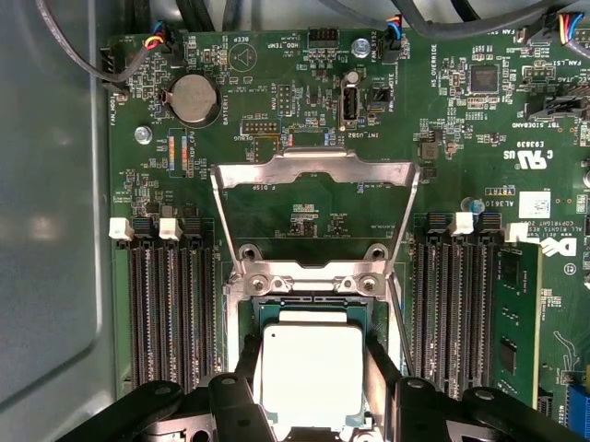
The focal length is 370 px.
Input: Tell me how far into the scene the cpu at pixel <312, 373> sits, measured from the camera. Measure in m. Roughly is fine. Number only.
Output: 0.15
Input: Determine whether the spot at <74, 75> is located at a distance greater than 0.08 m from the camera. (yes/no)
Output: yes
Input: Estimate how far from the lens the motherboard socket at pixel <315, 300> is. Measure in m. Roughly is fine. Number only.
Output: 0.16
Input: What's the straight distance from the spot at <364, 53> over to the spot at <62, 40>? Measure in m. Roughly is fine. Number only.
Output: 0.12
Input: What's the distance from my viewpoint to the spot at <104, 250>? Measure in m. Roughly is fine. Number only.
Output: 0.16
Input: Which is at less depth: the spot at <62, 40> or the spot at <156, 132>?
Output: spot at <62, 40>
Input: The motherboard socket at pixel <315, 300> to the cpu at pixel <312, 373>, how far? Measure in m. Roughly is fine. Number only.
Output: 0.03
